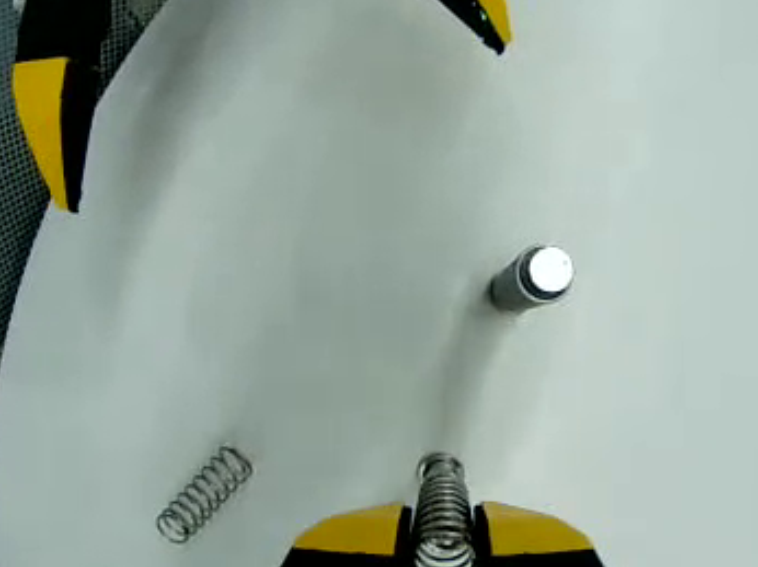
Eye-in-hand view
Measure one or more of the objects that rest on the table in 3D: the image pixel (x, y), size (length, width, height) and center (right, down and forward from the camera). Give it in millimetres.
1. silver metal cylinder: [542, 274]; [14, 13, 59]; [45, 1, 141] mm

